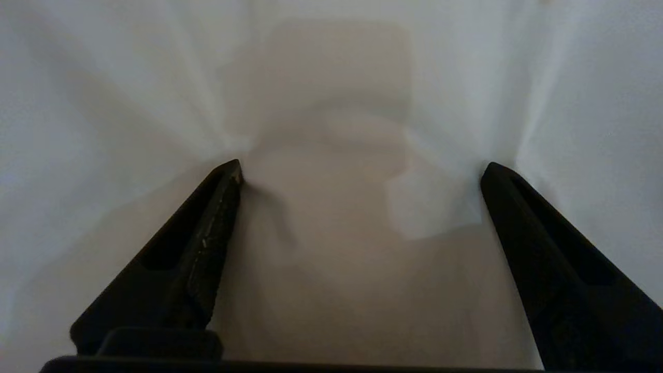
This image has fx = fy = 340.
Determine whether pixel column 52, row 232 is located at a distance greater than 7.3 cm from the camera.
(a) Yes
(b) No
(a) Yes
